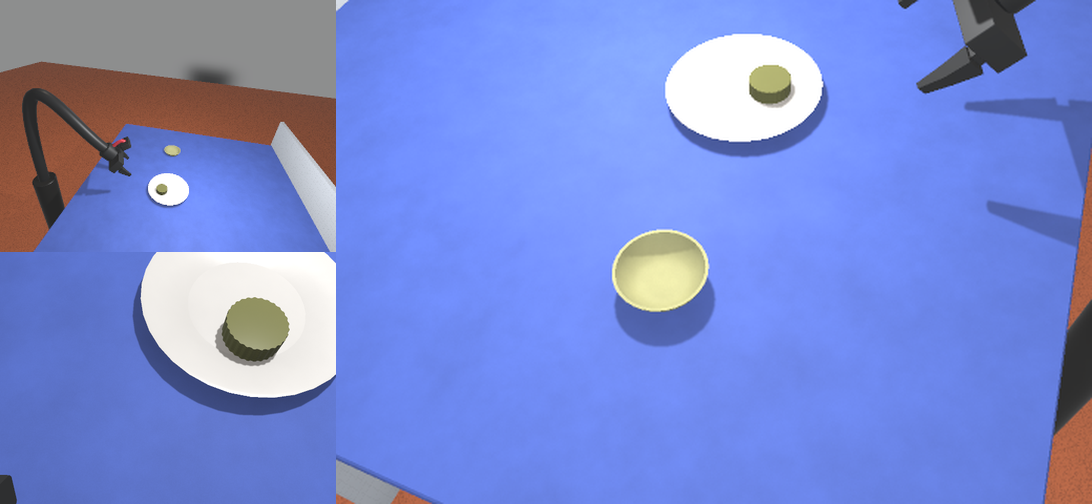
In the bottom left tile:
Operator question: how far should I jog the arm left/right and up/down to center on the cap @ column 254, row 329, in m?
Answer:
Shift it 0.052 m right and 0.028 m up.
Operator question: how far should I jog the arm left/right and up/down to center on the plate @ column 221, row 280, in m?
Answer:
Shift it 0.031 m right and 0.063 m up.
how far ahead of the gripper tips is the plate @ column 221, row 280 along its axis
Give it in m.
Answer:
The plate @ column 221, row 280 is 0.211 m ahead.
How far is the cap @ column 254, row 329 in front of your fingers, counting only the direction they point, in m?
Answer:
0.153 m in the pointing direction.
